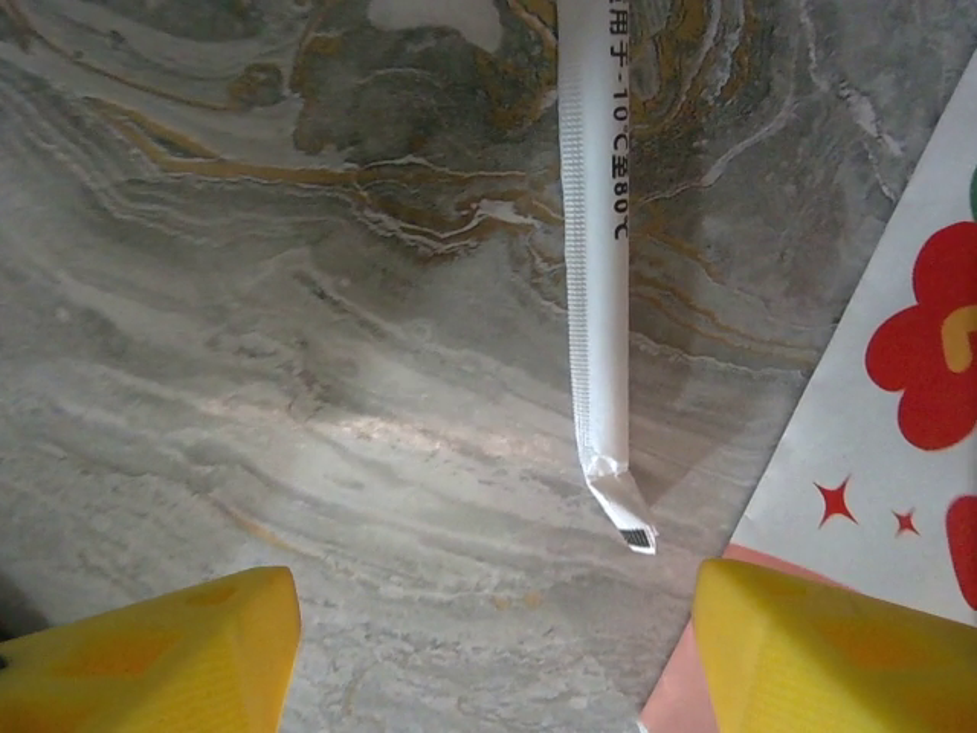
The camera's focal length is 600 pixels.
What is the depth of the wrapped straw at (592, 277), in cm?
10.8
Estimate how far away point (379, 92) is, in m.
0.100
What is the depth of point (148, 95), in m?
0.098
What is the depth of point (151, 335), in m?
0.113
